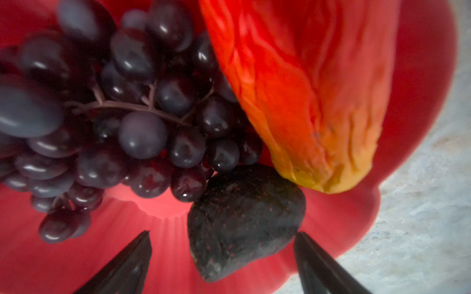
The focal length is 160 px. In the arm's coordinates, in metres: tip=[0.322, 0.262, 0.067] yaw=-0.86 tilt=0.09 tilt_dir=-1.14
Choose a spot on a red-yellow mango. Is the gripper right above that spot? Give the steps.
Red-yellow mango: at (305, 89)
Going straight down, the gripper lands at: (221, 241)
Error right in the picture ≈ 0.019 m
Error up in the picture ≈ 0.082 m
Picture right, in the arm's axes = (cos(yaw), sin(yaw)) = (cos(-0.86), sin(-0.86)) = (0.652, -0.758)
Picture up, in the arm's axes = (-sin(yaw), cos(yaw)) = (0.758, 0.652)
Move = error right × picture right + error up × picture up = 0.019 × (0.652, -0.758) + 0.082 × (0.758, 0.652) = (0.075, 0.039) m
New position = tip + move = (0.322, 0.262) + (0.075, 0.039) = (0.397, 0.301) m
Distance to move = √(0.075² + 0.039²) = 0.085 m
Lined up (within 0.02 m)? 0.085 ≥ 0.02, so no
